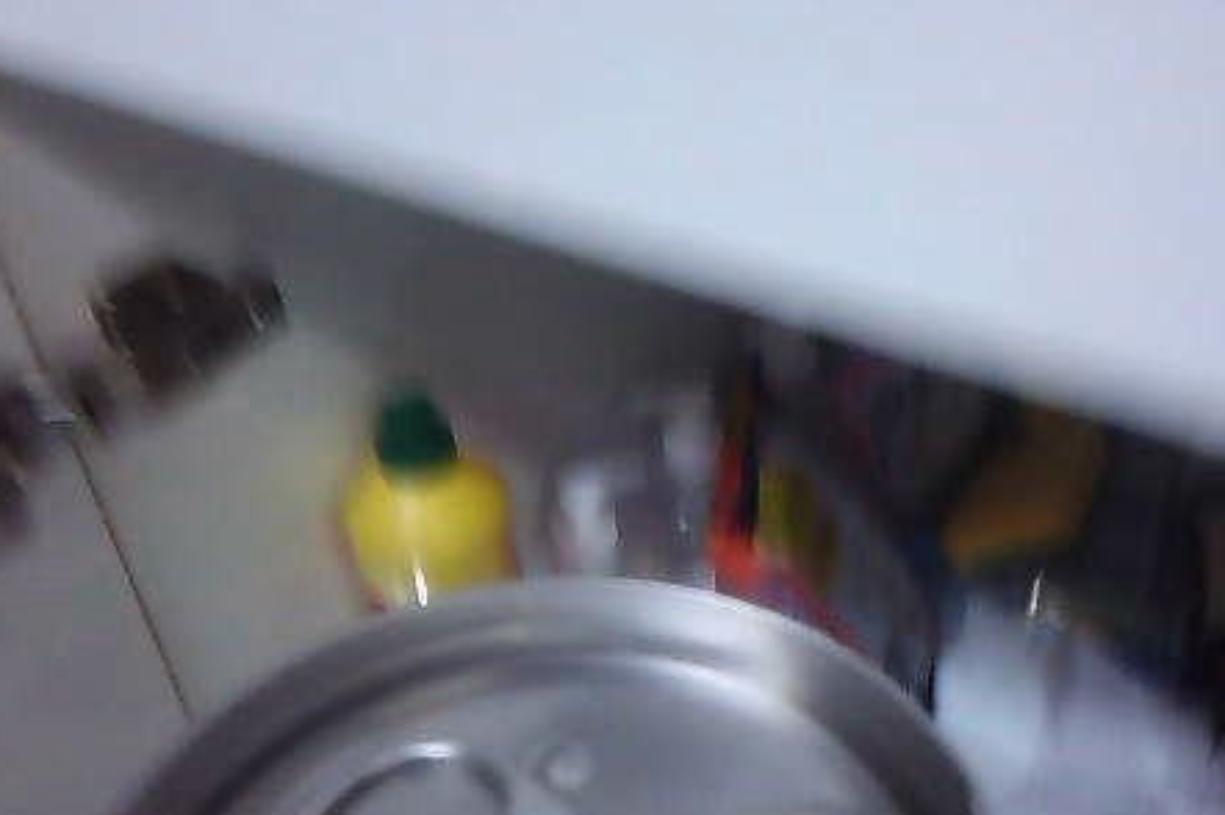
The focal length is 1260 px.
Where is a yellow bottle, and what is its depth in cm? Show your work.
Location: (425, 508)
Edge pixels: (343, 520), (493, 472)
Span in the image = √((493 − 343)² + (520 − 472)²) = 157 px
Actual span ≈ 6.1 cm
Depth = focal length × actual span ÷ span in the image = 1260 × 6.1 ÷ 157 = 49.0 cm
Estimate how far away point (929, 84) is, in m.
0.15
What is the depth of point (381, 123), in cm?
19.8
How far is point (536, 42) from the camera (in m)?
0.17
